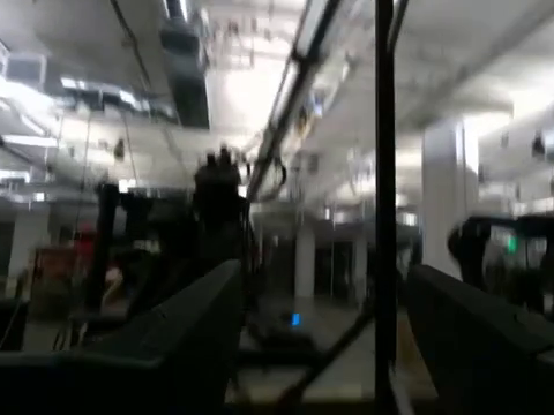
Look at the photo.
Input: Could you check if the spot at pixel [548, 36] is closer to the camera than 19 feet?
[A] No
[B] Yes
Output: [B] Yes
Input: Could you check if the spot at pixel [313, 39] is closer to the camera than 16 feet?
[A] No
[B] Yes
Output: [B] Yes
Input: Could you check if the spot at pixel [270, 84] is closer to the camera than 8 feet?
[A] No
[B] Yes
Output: [A] No
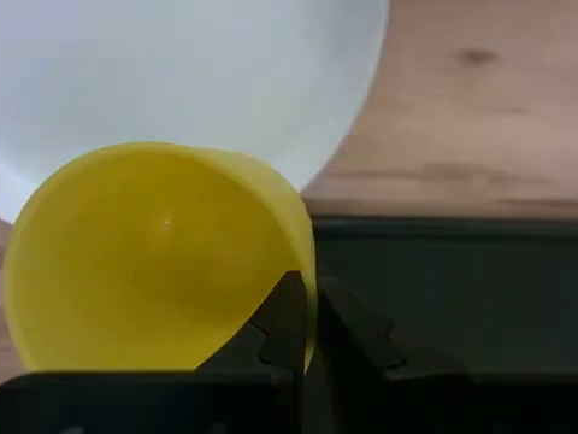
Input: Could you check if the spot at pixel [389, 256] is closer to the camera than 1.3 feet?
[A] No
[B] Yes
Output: [B] Yes
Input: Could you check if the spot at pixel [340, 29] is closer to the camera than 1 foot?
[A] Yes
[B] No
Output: [A] Yes
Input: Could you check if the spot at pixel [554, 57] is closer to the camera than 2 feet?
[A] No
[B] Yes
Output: [B] Yes
